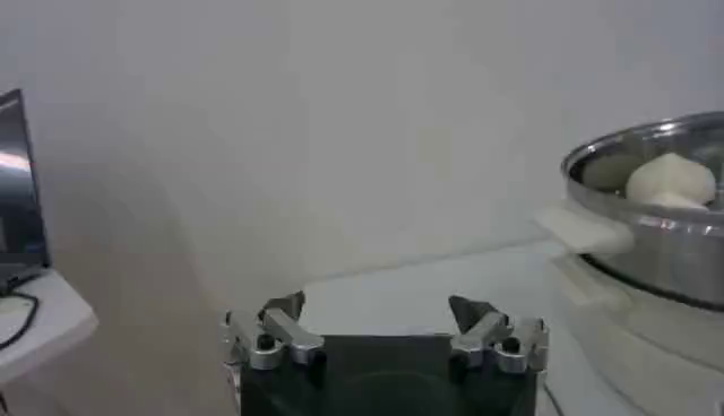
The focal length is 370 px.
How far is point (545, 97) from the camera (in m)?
0.601
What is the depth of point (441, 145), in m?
0.644
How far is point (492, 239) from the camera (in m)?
0.690
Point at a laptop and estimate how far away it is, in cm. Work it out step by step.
Pixel: (24, 244)
Endpoints: (25, 117), (25, 278)
Apparent span = 278 - 117 = 161 px
True span ≈ 23.7 cm
Depth = focal length · true span / apparent span = 370 · 23.7 / 161 = 54.5 cm
